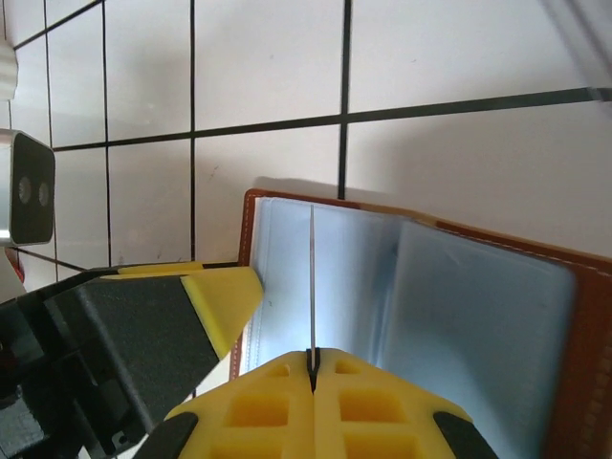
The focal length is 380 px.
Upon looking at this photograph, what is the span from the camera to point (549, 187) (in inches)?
4.53

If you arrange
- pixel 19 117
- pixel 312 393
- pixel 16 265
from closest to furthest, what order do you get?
pixel 312 393 → pixel 19 117 → pixel 16 265

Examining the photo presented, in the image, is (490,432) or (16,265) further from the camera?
(16,265)

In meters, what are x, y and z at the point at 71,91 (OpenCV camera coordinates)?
(-0.189, -0.115, 0.302)

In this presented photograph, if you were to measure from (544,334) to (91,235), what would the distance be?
307 millimetres

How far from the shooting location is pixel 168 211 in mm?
234

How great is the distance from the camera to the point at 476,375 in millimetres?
122

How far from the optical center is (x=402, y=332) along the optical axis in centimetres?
13.8

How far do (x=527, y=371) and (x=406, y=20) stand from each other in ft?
0.413

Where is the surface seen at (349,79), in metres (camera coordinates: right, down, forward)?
(0.018, -0.063, 0.153)

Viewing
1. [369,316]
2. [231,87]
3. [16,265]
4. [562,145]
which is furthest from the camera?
[16,265]

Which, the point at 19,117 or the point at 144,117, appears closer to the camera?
the point at 144,117

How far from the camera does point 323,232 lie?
160mm

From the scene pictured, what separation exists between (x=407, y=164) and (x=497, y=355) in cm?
7.2

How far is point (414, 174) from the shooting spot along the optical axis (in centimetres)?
14.0

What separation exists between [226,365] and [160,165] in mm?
128

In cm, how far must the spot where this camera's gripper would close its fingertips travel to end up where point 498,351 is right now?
6.3

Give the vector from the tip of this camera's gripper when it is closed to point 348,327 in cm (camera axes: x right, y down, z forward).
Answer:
(1.5, 0.3, 5.9)

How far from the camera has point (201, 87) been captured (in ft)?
0.681

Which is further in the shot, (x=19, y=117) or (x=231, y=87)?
(x=19, y=117)

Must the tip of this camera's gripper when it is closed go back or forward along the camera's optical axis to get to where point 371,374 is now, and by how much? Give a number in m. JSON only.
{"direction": "back", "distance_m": 0.017}

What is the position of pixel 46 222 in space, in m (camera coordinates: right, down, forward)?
(-0.115, -0.005, 0.166)

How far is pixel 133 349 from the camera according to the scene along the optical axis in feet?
0.441

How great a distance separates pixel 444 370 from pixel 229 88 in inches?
6.44

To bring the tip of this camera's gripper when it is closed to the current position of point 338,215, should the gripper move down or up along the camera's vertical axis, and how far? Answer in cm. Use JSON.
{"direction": "up", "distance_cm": 4.2}

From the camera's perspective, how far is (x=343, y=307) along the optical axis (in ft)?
0.502
